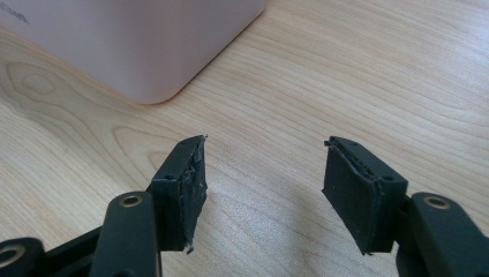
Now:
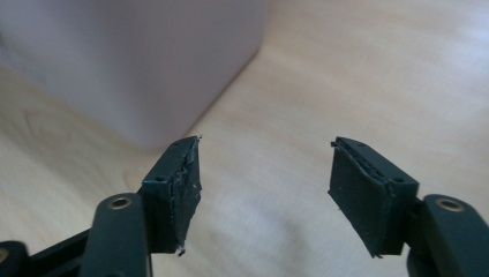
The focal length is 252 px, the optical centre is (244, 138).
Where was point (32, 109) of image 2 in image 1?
[14, 60]
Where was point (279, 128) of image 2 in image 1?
[284, 89]
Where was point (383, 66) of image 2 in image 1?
[396, 32]
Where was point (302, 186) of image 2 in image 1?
[308, 148]
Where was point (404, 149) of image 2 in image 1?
[418, 115]
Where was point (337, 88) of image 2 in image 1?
[347, 52]
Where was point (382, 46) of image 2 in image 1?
[395, 13]
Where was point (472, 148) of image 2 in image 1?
out of view
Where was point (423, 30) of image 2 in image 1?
out of view
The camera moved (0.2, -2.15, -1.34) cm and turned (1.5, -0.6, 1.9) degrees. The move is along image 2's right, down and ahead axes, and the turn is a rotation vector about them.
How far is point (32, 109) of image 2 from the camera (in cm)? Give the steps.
Match in image 1: (14, 60)
Lens distortion: small
With the camera's turn undone = (14, 60) rotated by (-1.5, 0.6, -1.9) degrees = (18, 75)
Parallax in y = 75 - 109 = -34 px
Pixels from centre = 75 - 138 = -63 px
Depth = (focal length * move down - pixels from centre * move ahead) / parallax = (252 * (-2.15) - (-63) * (-1.34)) / (-34) = (-541.8 - 84.42) / (-34) = -626.22 / (-34) = 18.4 cm
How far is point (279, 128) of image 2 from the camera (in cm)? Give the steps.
Match in image 1: (284, 89)
Lens distortion: small
With the camera's turn undone = (284, 89) rotated by (-1.5, 0.6, -1.9) degrees = (285, 94)
Parallax in y = 94 - 128 = -34 px
Pixels from centre = 94 - 138 = -44 px
Depth = (focal length * move down - pixels from centre * move ahead) / parallax = (252 * (-2.15) - (-44) * (-1.34)) / (-34) = (-541.8 - 58.96) / (-34) = -600.76 / (-34) = 17.7 cm
